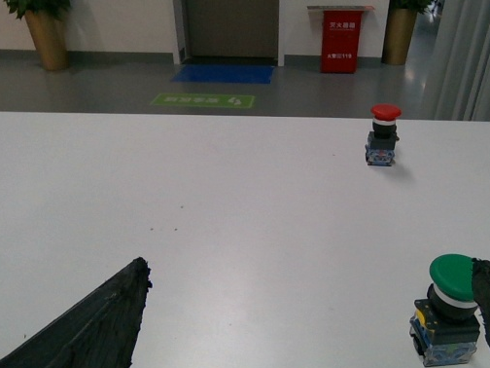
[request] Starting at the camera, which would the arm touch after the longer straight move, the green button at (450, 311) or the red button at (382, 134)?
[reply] the red button
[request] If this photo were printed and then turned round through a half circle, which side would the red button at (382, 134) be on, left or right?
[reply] left
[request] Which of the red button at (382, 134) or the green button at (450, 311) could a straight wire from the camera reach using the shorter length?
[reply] the green button
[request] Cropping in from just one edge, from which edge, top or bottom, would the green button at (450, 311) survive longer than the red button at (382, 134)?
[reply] top
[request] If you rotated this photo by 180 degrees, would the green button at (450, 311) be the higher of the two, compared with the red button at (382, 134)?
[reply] yes
